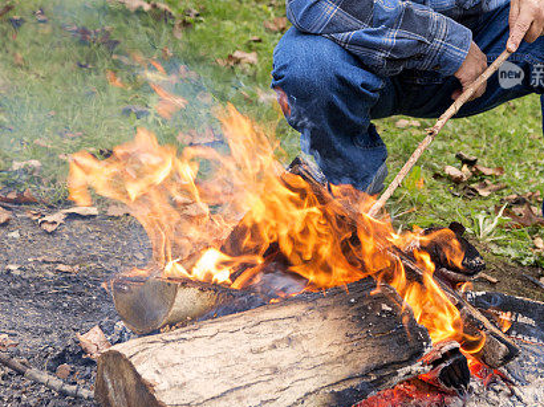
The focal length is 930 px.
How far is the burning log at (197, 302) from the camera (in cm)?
228.1
